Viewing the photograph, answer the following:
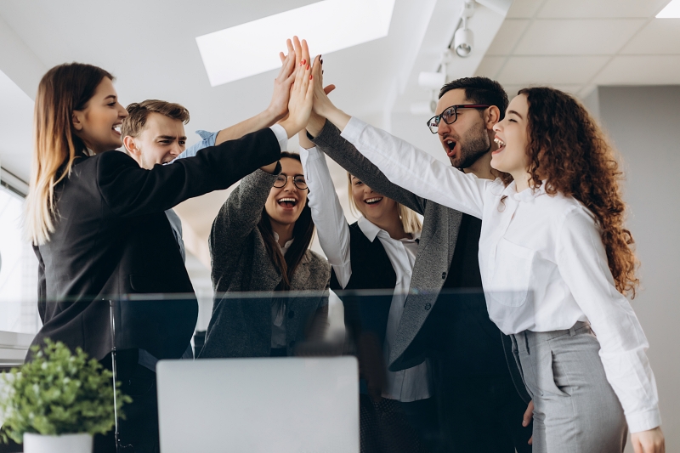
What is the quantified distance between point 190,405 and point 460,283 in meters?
0.61

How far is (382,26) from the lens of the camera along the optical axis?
12.8ft

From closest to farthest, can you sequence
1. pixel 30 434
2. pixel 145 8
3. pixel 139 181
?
pixel 30 434 → pixel 139 181 → pixel 145 8

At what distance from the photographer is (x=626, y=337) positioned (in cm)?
101

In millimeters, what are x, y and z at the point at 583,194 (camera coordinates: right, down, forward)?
(491, -65, 1200)

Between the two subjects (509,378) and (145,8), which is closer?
(509,378)

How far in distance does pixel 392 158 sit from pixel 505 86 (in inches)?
125

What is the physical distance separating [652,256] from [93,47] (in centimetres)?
364

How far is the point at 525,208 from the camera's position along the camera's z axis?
3.92 feet

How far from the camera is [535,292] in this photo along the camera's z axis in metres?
1.09

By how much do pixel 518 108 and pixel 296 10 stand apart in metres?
2.55

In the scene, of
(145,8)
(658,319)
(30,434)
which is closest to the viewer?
(30,434)

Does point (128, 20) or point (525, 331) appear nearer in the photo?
point (525, 331)

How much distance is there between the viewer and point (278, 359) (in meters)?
0.96

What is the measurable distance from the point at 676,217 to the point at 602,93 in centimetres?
97

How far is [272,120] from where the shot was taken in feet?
4.88

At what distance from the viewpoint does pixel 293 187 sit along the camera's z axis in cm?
184

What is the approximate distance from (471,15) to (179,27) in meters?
1.56

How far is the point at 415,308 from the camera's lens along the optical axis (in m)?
1.06

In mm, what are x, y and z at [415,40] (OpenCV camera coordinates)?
(490, -1212, 3877)

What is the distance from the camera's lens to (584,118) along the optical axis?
52.9 inches

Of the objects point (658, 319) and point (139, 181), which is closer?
point (139, 181)

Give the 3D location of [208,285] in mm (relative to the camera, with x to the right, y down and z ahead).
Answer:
(-245, 111, 1110)
